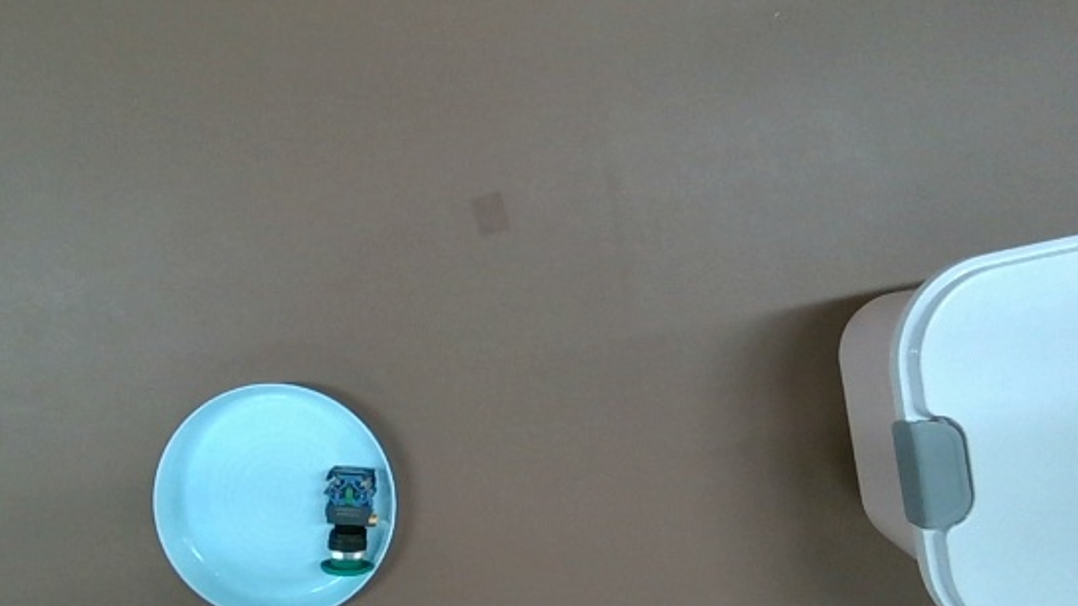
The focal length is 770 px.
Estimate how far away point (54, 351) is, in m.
0.592
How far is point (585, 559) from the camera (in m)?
0.600
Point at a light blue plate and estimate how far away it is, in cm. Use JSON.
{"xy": [238, 498], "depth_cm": 59.4}
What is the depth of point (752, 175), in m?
0.585
